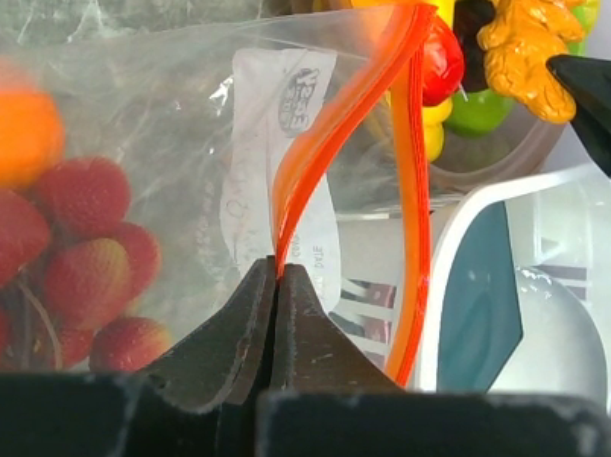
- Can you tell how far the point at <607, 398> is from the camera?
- Around 608 mm.
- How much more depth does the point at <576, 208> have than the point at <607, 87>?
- Around 233 mm.
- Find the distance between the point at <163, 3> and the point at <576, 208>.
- Around 463 mm.
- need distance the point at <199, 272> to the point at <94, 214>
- Around 55 mm.
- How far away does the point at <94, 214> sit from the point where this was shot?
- Around 259 mm.
